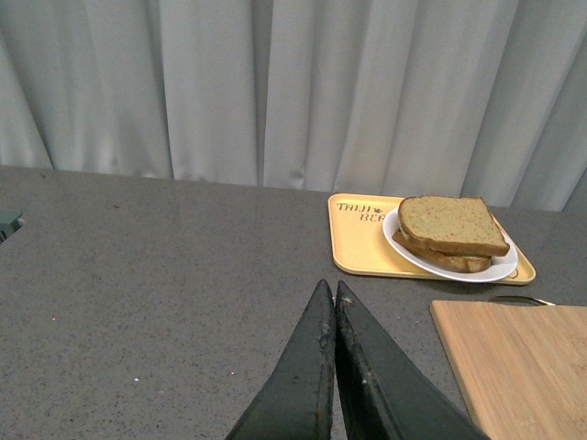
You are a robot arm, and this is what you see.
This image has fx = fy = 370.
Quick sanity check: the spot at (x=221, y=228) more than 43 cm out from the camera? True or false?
True
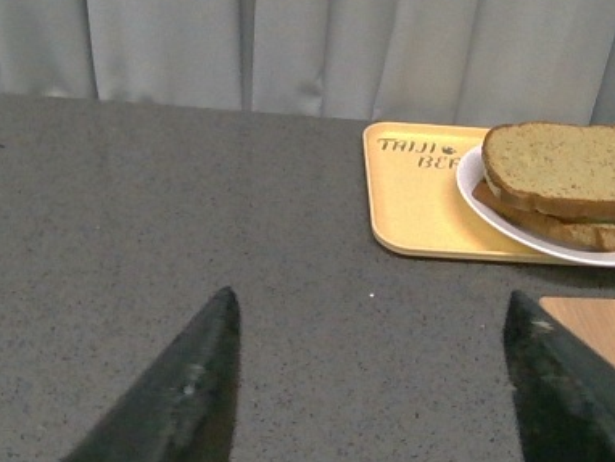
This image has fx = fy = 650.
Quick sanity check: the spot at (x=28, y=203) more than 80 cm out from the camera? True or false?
False
